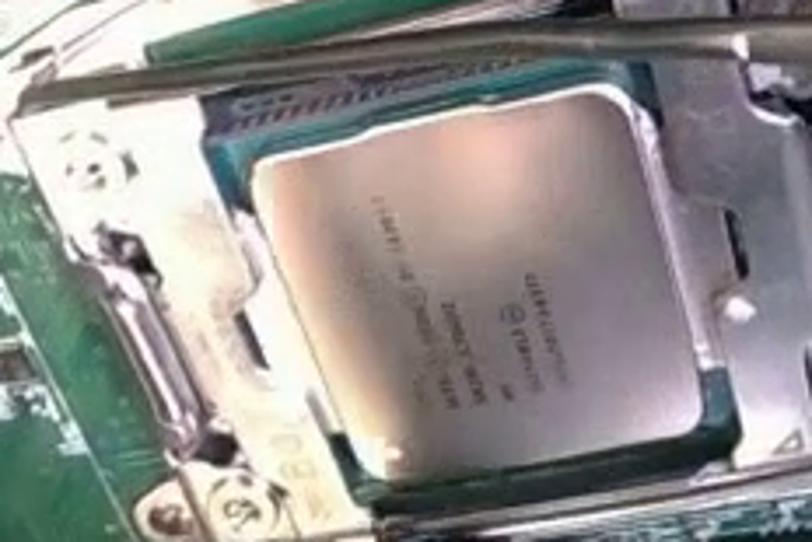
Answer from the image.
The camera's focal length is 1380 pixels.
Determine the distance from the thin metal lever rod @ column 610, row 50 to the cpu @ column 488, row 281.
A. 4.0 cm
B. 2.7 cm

B

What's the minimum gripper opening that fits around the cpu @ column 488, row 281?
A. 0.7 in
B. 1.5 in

B

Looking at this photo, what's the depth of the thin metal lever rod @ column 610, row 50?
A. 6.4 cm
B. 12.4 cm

B

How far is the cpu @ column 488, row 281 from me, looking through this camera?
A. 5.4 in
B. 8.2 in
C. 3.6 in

A

